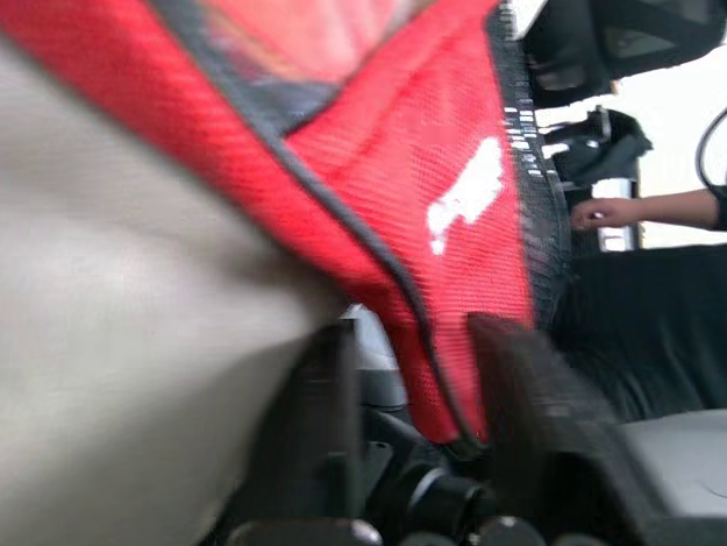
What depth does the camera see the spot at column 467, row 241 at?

4.4 in

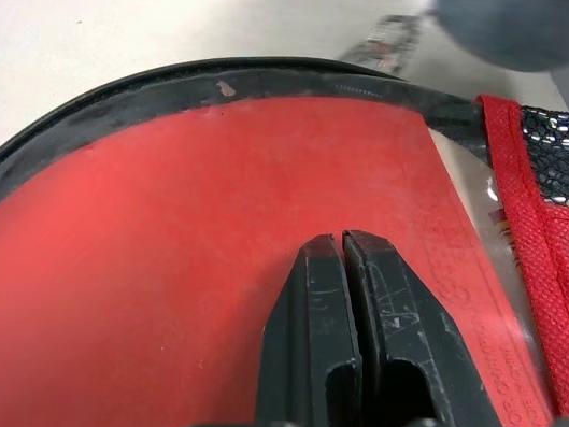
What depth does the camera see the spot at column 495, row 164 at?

4.6 in

